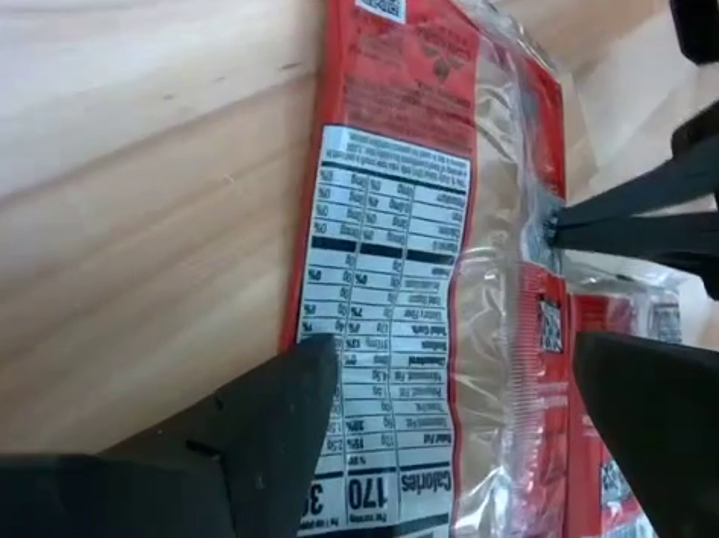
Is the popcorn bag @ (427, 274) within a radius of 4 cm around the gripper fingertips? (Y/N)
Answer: Y
